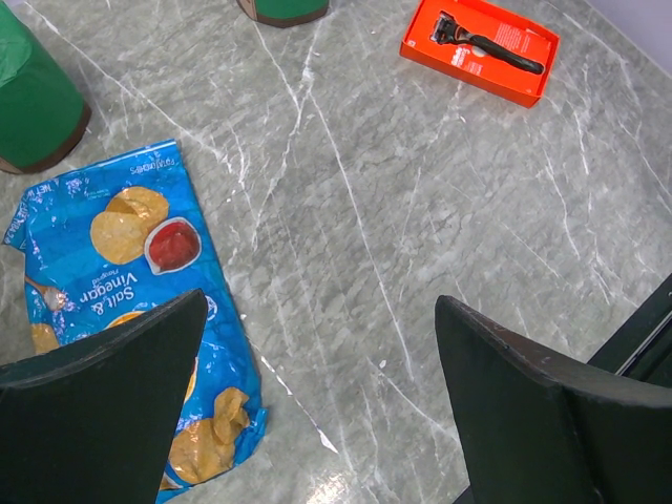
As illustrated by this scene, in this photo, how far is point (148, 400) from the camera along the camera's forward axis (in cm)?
10.7

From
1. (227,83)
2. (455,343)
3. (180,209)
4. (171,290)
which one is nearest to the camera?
(455,343)

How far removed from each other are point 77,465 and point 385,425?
34.1 centimetres

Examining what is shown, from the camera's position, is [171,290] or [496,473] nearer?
[496,473]

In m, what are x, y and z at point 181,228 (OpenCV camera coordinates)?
(-0.149, -0.025, 0.397)

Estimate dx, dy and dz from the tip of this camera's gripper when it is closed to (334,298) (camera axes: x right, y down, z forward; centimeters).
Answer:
(0.6, 2.6, 25.9)

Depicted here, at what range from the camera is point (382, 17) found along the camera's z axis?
50.2 centimetres

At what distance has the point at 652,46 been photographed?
54.1 cm

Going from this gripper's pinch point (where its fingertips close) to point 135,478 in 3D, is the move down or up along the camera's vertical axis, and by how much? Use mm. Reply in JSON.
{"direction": "down", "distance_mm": 38}

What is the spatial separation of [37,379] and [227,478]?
1.118 ft

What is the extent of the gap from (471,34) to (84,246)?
483 millimetres

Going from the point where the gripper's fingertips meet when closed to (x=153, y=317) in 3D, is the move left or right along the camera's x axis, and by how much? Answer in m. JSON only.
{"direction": "left", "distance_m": 0.045}

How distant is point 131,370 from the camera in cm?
9.8

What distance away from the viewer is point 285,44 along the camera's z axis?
48.1 cm

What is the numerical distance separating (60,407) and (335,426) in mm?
337

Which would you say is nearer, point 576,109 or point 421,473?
point 421,473

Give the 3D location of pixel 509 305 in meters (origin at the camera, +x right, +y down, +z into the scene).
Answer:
(0.180, 0.052, 0.421)

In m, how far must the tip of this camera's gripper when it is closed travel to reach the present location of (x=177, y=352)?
0.05

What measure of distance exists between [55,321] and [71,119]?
20.0 centimetres

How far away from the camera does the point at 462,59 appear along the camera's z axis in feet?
1.57

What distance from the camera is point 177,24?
0.48 m

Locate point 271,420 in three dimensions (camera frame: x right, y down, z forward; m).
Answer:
(-0.058, 0.152, 0.376)

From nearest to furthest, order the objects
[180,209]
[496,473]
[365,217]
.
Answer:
[496,473], [180,209], [365,217]

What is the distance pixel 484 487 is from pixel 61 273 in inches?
15.27

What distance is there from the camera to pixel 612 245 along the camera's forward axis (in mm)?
447

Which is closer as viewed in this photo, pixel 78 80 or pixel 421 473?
pixel 421 473

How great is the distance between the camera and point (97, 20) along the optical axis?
0.47 metres
